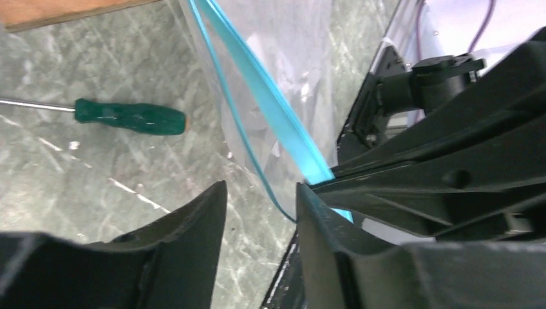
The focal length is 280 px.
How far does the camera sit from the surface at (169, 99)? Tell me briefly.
Maybe 0.270m.
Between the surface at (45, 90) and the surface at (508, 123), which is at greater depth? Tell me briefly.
The surface at (45, 90), by depth.
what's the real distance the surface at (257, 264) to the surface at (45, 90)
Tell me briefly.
That's roughly 0.265m.
